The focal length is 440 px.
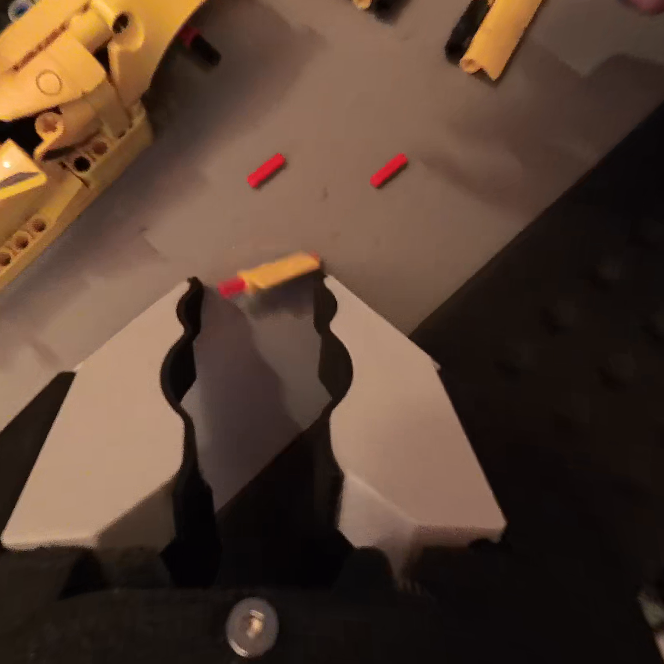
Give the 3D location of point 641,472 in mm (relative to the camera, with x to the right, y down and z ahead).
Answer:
(90, 42, 152)

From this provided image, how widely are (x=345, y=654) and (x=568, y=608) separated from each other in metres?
0.03

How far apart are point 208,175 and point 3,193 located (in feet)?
0.23

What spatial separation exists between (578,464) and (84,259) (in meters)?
0.17

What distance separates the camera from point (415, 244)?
16.9 centimetres

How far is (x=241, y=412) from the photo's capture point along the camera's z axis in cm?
15.1

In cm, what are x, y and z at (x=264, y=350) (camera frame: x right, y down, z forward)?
(-2.6, 0.6, 15.4)

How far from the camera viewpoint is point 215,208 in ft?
0.50

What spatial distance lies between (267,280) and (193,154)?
56mm

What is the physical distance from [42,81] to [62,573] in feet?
0.36

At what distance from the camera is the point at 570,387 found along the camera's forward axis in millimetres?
153

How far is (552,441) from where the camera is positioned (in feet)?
0.49

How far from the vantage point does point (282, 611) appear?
52mm

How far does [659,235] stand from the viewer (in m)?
0.17

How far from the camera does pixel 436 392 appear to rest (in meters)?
0.09

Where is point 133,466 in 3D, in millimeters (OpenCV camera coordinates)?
(-33, 22, 69)

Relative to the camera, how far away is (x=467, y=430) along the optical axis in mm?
85
